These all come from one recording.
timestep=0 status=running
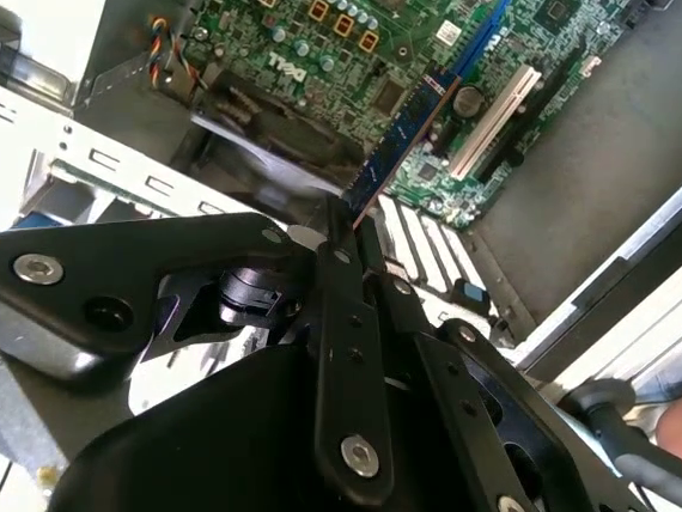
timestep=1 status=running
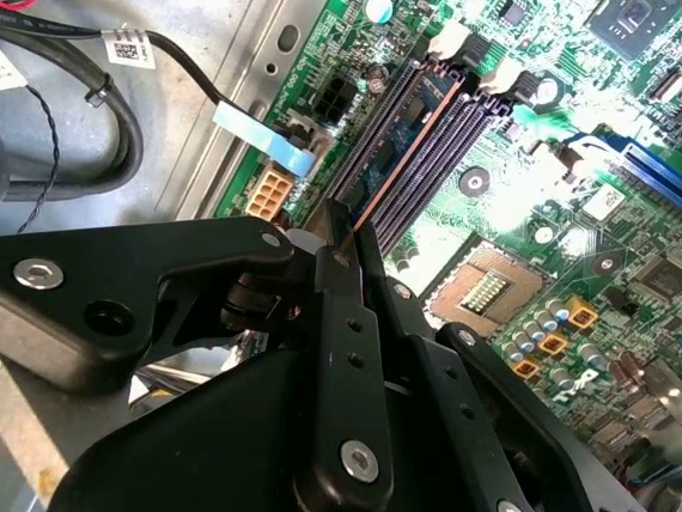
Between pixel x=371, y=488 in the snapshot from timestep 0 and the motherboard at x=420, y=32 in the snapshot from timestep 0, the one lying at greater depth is the motherboard at x=420, y=32 in the snapshot from timestep 0.
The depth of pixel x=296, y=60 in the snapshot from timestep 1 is 15.5 cm.
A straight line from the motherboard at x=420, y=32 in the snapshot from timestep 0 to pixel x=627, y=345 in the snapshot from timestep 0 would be 37.3 cm long.
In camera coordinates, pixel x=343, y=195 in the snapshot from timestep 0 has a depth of 15.9 cm.
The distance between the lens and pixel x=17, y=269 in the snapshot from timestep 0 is 6.8 cm.
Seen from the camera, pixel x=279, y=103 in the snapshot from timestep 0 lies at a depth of 27.0 cm.
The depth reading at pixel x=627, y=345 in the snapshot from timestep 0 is 47.9 cm.
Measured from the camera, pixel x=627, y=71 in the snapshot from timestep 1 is 16.3 cm away.
